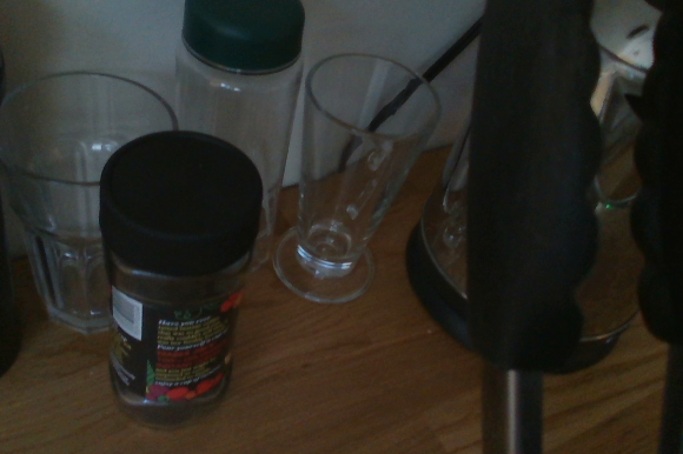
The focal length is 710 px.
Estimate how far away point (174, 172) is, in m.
0.296
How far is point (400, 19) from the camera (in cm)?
46.7
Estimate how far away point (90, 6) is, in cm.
35.4
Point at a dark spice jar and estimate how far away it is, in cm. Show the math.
Location: (179, 192)
Edges: (110, 278), (243, 278)
Apparent span = 243 - 110 = 133 px
Physical span ≈ 5.5 cm
Depth = focal length * physical span / apparent span = 710 * 5.5 / 133 = 29.4 cm
